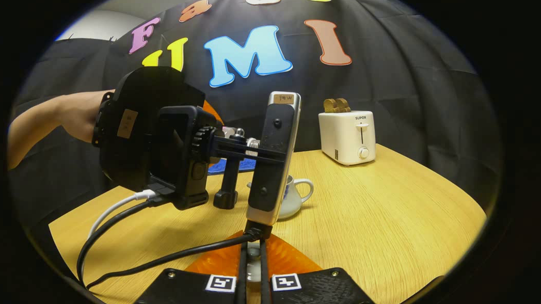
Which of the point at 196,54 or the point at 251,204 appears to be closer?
the point at 251,204

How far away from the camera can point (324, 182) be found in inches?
14.07

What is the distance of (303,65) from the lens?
0.568 metres

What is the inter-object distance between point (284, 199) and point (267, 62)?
584 mm

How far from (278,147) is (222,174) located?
458 millimetres

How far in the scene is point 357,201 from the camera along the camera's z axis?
256 mm

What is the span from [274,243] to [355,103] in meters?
0.676

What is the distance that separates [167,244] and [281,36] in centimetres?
83.2

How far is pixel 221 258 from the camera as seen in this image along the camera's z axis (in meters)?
0.085

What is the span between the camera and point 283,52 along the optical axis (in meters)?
0.556

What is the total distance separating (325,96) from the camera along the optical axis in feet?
1.959

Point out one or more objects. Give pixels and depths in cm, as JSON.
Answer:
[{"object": "boxy cream toaster", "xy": [347, 138], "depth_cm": 40.6}]

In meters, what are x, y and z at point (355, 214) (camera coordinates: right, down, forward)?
(0.138, 0.109, 0.220)

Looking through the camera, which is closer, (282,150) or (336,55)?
(282,150)

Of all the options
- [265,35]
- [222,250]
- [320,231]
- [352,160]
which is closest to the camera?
[222,250]

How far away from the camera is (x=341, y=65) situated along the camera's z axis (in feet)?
1.832

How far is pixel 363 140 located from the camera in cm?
39.9

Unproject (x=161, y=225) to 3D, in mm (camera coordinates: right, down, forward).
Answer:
(-212, 166, 245)
